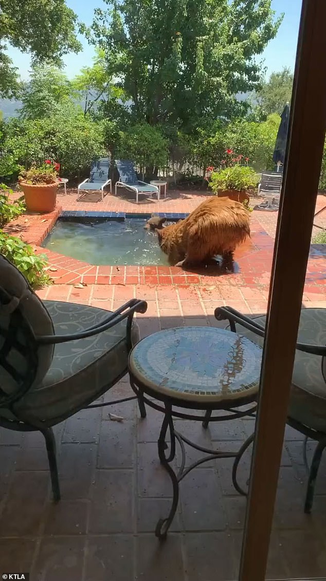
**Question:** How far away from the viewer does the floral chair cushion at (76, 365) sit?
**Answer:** ~2.45 meters

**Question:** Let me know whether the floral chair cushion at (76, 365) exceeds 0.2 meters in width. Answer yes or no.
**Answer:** Yes

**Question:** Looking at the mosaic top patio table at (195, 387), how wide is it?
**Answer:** ~0.50 meters

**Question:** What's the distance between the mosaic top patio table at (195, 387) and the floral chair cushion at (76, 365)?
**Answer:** ~0.52 meters

